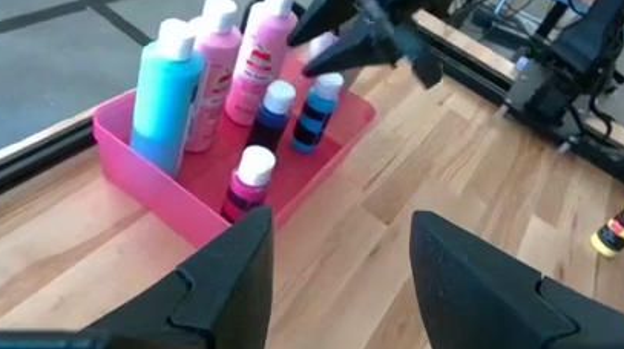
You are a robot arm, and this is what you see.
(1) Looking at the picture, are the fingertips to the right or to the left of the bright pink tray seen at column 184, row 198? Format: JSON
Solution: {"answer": "right"}
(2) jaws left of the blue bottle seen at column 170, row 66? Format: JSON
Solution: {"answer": false}
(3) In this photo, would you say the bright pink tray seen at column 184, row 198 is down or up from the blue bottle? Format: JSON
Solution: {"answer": "down"}
